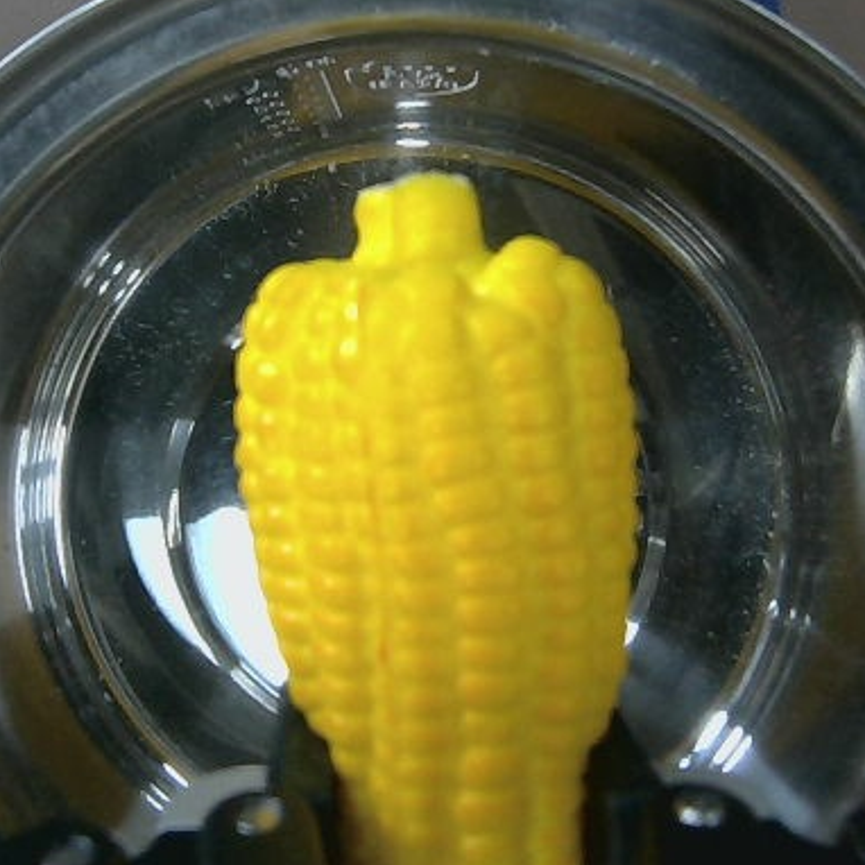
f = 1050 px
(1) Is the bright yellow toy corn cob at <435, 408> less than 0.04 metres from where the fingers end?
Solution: No.
